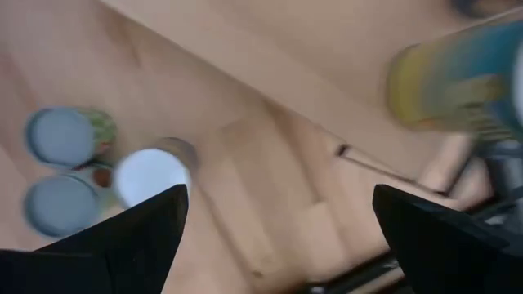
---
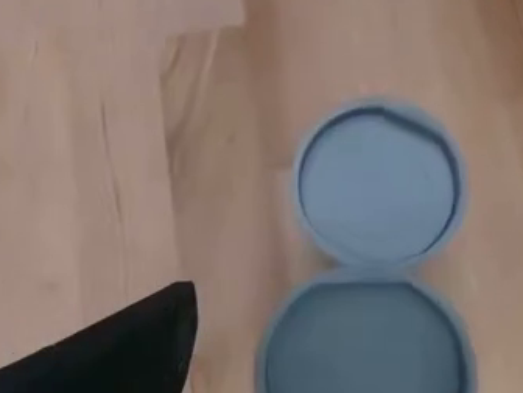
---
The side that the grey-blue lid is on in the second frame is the right.
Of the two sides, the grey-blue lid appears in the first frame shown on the left.
